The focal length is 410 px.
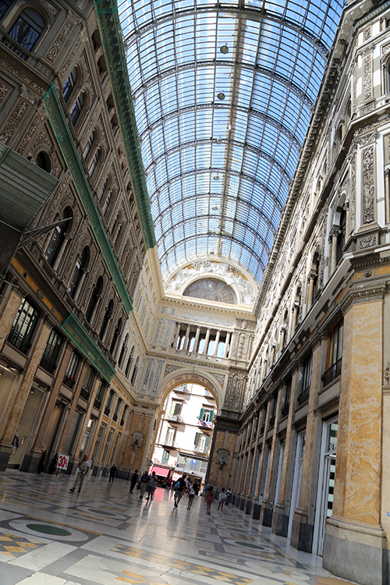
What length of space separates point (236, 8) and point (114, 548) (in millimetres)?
27446

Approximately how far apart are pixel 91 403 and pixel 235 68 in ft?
80.9

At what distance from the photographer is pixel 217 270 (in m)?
48.7

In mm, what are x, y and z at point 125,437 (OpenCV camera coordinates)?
(-6769, 14029, 39969)

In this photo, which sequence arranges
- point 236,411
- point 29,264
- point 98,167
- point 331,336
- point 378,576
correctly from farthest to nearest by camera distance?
point 236,411
point 98,167
point 29,264
point 331,336
point 378,576

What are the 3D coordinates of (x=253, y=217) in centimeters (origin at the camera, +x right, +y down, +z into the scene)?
(600, -778, 4259)

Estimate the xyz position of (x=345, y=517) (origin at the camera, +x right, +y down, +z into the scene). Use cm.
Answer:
(311, 464, 850)

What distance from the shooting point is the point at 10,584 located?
3.56m

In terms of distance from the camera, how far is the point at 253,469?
81.8 feet

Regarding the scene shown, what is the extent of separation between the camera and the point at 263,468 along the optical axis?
70.7 ft

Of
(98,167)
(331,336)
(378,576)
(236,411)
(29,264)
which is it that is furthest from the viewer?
(236,411)

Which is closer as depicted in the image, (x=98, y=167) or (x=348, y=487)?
(x=348, y=487)

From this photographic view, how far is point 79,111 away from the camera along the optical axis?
1755cm

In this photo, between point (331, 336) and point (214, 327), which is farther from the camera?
point (214, 327)

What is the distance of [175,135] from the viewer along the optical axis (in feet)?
112

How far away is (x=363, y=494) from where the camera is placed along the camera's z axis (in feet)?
27.7

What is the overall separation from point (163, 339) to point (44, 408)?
25125 mm

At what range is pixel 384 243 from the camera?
33.6ft

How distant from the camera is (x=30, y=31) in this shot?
46.5 ft

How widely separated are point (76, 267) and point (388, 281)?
15.6 meters

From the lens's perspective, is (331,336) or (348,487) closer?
(348,487)

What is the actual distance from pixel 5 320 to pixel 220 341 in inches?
1304

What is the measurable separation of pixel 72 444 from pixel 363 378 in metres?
20.3
